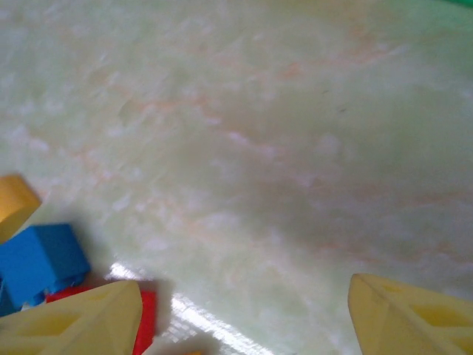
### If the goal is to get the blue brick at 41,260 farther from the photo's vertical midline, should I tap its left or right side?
Right.

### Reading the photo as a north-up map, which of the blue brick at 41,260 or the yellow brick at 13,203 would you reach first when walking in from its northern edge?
The yellow brick.

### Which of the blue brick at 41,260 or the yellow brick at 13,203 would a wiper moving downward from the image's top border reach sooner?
The yellow brick.

